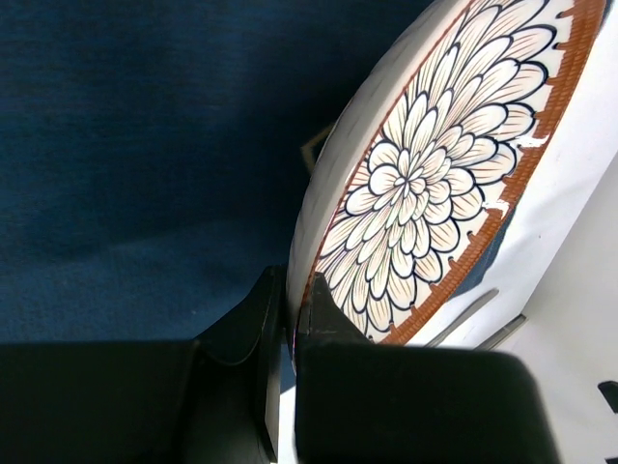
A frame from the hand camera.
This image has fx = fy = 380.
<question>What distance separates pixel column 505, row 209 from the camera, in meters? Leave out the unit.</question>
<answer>0.238</answer>
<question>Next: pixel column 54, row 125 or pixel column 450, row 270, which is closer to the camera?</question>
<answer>pixel column 54, row 125</answer>
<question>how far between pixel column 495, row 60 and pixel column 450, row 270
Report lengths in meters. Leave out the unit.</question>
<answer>0.125</answer>
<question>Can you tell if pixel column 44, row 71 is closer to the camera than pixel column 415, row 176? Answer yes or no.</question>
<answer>yes</answer>
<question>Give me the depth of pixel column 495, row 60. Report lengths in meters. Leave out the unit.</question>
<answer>0.174</answer>
